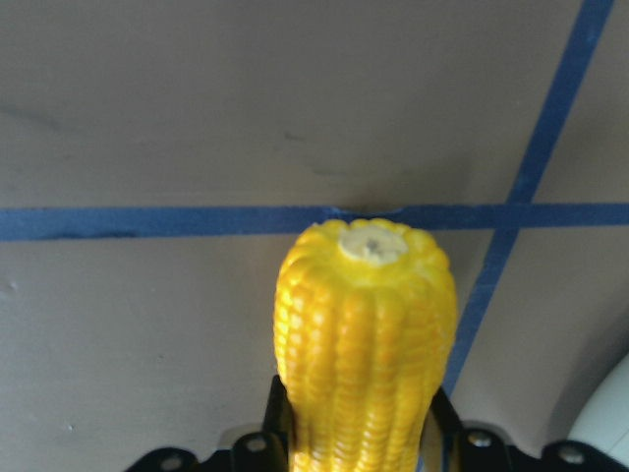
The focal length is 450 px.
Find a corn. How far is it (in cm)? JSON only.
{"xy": [366, 315], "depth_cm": 10.9}
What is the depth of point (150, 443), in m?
0.181
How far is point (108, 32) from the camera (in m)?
0.100
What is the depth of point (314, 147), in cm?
12.5
